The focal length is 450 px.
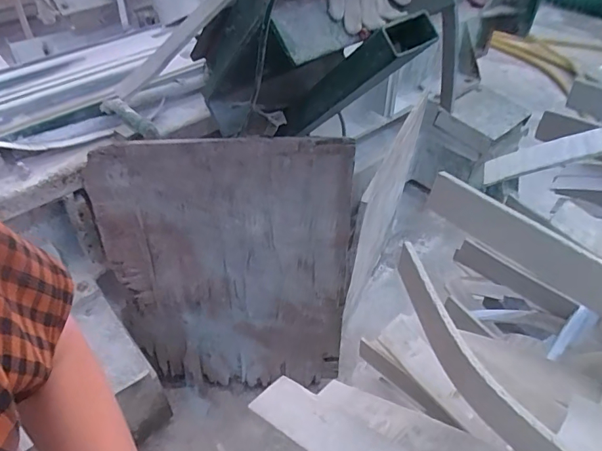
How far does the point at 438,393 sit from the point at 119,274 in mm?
890

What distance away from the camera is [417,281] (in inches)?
11.36

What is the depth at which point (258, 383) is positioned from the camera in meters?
1.267

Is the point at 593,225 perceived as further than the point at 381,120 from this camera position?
No

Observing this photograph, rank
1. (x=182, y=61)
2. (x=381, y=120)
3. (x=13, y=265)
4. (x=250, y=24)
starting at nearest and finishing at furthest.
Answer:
(x=13, y=265) < (x=250, y=24) < (x=182, y=61) < (x=381, y=120)

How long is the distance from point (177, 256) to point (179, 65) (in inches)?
19.08

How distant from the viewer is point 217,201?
0.945 meters

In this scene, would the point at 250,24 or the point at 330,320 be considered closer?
the point at 250,24

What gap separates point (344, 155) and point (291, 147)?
10.1 cm

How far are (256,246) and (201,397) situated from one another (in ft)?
1.836

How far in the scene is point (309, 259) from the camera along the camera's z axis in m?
1.042

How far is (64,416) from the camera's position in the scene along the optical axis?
317 mm

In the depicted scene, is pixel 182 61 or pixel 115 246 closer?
pixel 115 246

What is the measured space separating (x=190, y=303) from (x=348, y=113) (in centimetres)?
75.8

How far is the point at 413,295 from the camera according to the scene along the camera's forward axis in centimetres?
29.6

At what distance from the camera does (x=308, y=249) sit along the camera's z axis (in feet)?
3.367

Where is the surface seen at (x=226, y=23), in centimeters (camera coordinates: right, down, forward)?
(-10.9, -29.4, 65.0)

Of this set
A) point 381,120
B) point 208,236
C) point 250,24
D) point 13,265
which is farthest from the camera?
point 381,120

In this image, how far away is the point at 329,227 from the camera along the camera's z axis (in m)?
0.982

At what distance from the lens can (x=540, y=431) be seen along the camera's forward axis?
22.4cm

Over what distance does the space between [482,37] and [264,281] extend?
5.021ft

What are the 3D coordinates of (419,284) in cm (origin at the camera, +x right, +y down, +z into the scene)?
(7.4, 3.7, 28.6)

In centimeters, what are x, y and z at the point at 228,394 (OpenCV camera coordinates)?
(-21.0, 48.6, 128.3)
